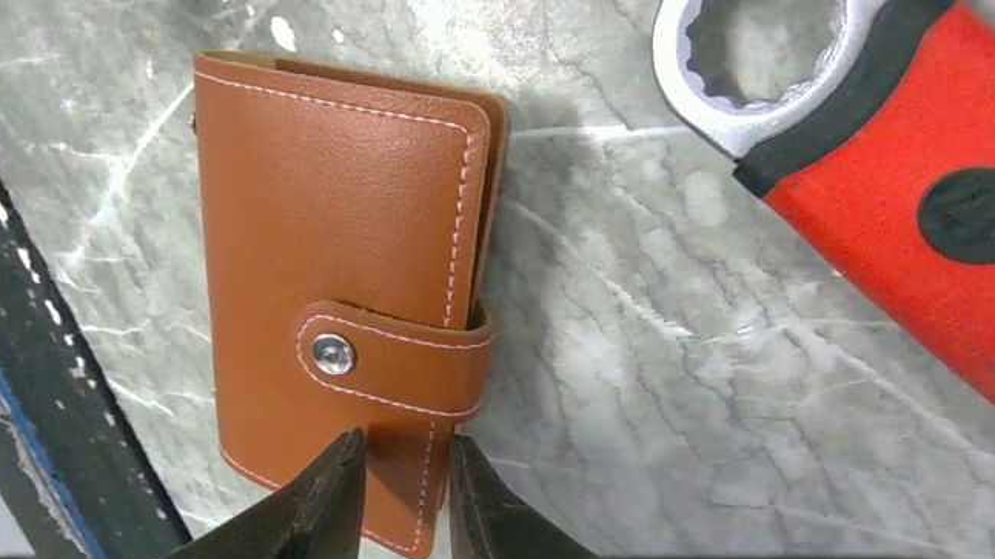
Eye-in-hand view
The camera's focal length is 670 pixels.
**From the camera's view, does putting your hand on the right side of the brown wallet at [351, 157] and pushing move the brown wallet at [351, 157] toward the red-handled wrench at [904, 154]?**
No

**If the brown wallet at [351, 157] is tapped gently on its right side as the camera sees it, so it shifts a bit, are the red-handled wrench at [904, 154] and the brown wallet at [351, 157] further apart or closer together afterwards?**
Further apart

